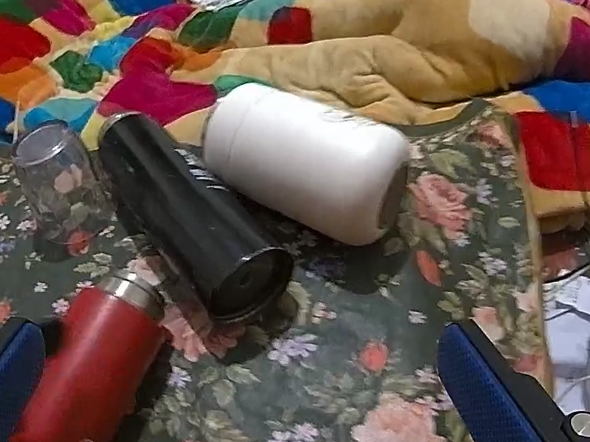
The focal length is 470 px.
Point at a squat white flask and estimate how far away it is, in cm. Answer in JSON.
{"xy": [324, 166], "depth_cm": 28.6}
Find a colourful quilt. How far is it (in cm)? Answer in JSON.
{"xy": [80, 49], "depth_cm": 87.3}
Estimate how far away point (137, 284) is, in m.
0.273
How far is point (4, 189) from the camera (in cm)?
44.9
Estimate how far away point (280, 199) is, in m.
0.315
